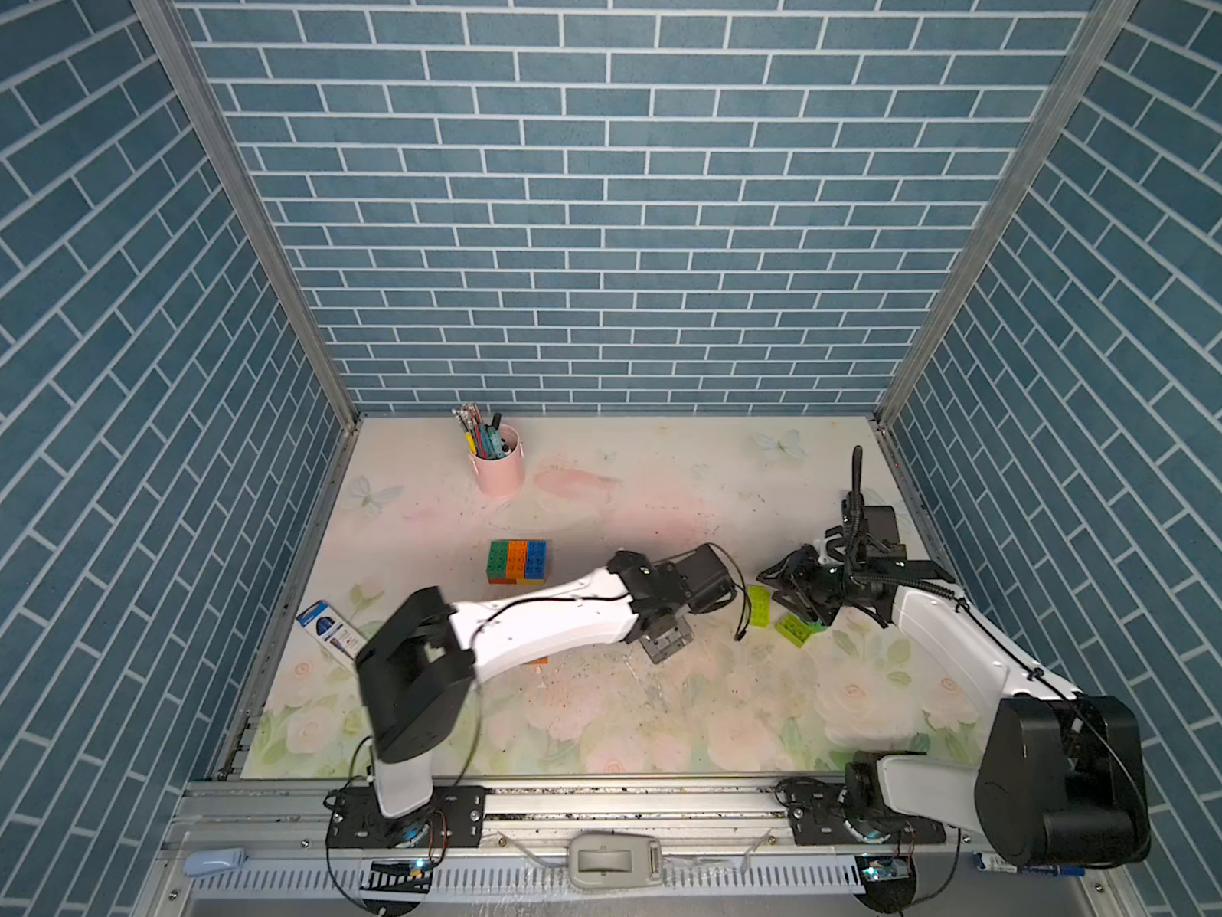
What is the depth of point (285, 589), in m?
1.02
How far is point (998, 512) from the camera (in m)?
0.93
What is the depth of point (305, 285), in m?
1.02
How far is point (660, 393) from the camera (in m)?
1.24
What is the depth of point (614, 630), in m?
0.55
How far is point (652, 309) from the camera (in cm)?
106.2
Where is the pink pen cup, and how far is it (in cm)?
(497, 455), 104.1 cm
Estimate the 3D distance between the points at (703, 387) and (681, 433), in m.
0.11
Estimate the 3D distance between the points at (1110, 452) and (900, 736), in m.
0.48
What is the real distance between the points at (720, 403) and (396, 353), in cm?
69.7
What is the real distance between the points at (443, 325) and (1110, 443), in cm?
105.6
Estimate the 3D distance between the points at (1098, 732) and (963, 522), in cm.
67.5
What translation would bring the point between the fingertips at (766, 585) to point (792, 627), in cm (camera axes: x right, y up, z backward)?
5.3, -7.5, -3.1
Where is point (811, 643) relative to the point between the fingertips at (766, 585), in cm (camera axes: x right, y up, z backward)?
8.4, -10.0, -3.3
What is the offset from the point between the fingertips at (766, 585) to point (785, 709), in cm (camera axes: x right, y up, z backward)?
2.0, -18.1, 2.9
